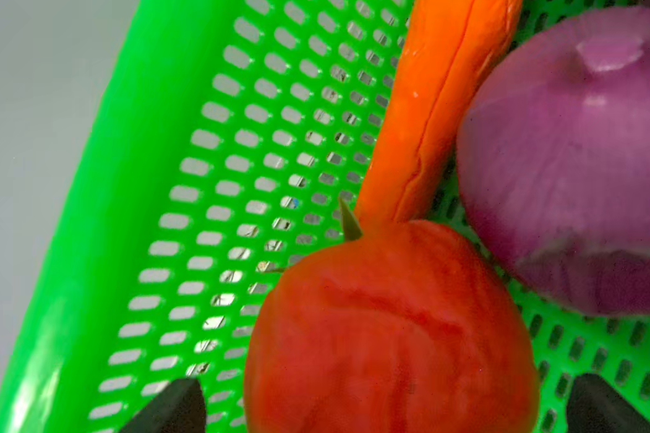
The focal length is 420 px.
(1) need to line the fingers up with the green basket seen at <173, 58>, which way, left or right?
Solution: left
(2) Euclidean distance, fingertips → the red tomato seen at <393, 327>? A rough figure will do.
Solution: 2 cm
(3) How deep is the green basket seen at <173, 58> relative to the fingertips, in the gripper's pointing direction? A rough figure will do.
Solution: 4 cm
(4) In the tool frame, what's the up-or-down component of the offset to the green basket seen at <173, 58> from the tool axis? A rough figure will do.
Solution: 6 cm up
